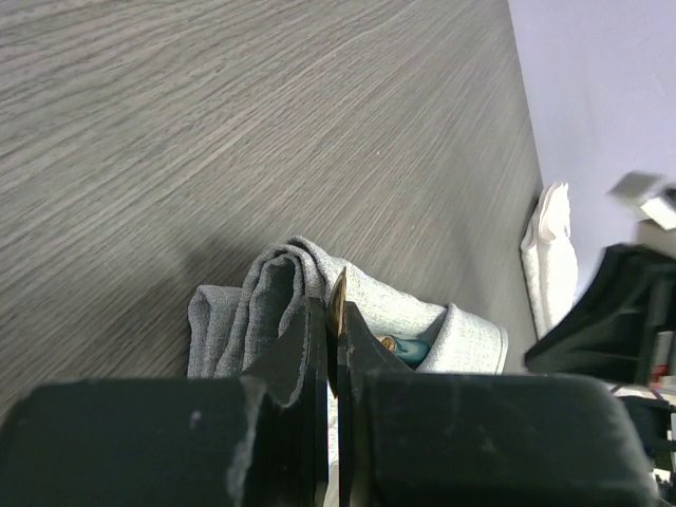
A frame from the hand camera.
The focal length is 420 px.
Question: farther from camera: the surface at 27,243 than the surface at 303,58?
Answer: No.

Question: The surface at 128,390 or the surface at 416,188: which one is nearer the camera? Use a full sentence.
Answer: Of the surface at 128,390 and the surface at 416,188, the one in front from the camera's view is the surface at 128,390.

Question: How far is the surface at 199,52 from me, looking through this camera? Use a full sentence.
Answer: The photo places the surface at 199,52 at a depth of 16.5cm.

Question: Straight-line distance, the surface at 128,390 to the surface at 303,58? Use a full sentence.
Answer: The surface at 303,58 lies at a distance from the surface at 128,390 of about 21.4cm.

Question: Note to self: check how much farther the surface at 619,47 is from the camera than the surface at 444,232. Use a full sentence.
Answer: The range offset of the surface at 619,47 beyond the surface at 444,232 is 19.6cm.

